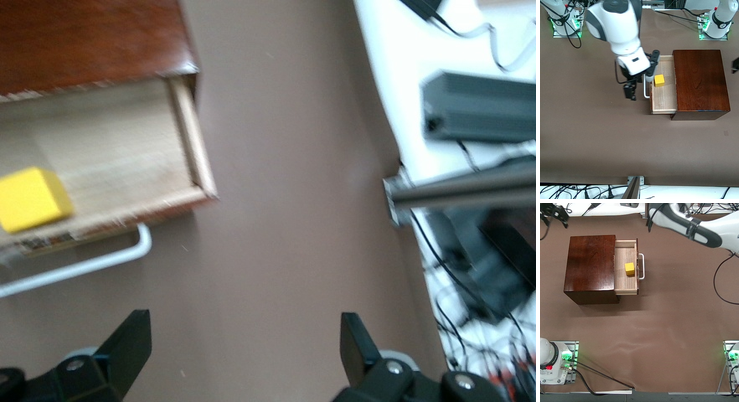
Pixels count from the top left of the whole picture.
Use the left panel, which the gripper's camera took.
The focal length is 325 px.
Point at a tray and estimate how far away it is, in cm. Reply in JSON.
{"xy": [117, 151], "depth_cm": 36.9}
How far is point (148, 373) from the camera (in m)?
0.471
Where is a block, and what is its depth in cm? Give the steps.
Position in the image: (32, 200)
Endpoints: (21, 169), (40, 226)
Apparent size = √((40 − 21)² + (226 − 169)²) = 60 px
Physical size ≈ 5.6 cm
Depth = focal length × physical size / apparent size = 325 × 5.6 / 60 = 30.3 cm
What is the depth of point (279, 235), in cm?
53.4
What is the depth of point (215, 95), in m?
0.520
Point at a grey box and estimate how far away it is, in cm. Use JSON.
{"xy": [478, 105], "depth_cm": 56.8}
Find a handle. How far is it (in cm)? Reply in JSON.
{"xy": [85, 266], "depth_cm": 33.6}
